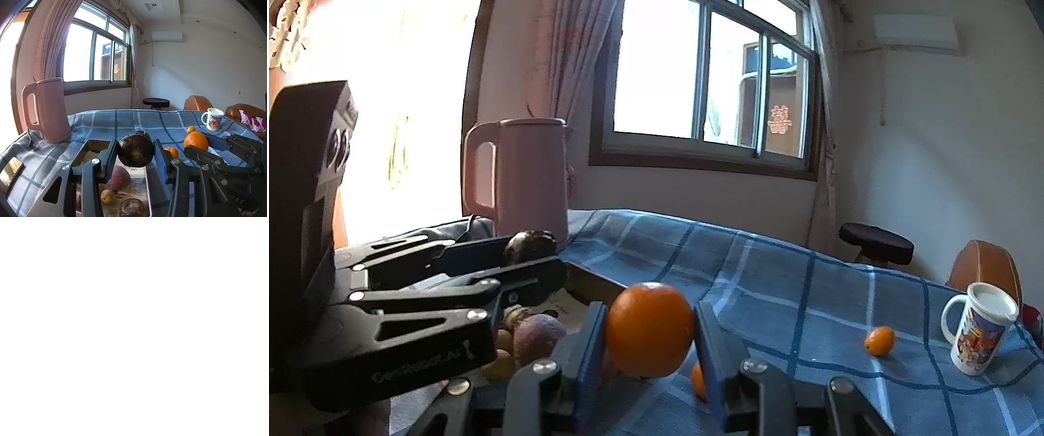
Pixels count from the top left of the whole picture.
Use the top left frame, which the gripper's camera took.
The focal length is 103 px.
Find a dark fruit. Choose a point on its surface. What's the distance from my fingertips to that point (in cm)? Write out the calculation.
Where the fingertips would meet: at (134, 141), depth: about 13.1 cm
Dark fruit: at (135, 149), depth: about 10.3 cm
Forward = object depth - fingertip depth = 10.3 - 13.1 = -2.8 cm
Right of the fingertips: about 0.2 cm
Down from the fingertips: about 0.1 cm
Straight-line distance = sqrt(forward^2 + right^2 + down^2) = sqrt((-2.8)^2 + 0.2^2 + 0.1^2) = 2.8 cm
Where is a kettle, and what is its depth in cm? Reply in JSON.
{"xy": [50, 110], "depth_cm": 26.4}
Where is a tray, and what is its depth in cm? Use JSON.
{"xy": [93, 147], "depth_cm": 26.4}
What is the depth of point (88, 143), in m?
0.254
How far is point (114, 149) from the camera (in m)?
0.101
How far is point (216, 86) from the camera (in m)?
1.872
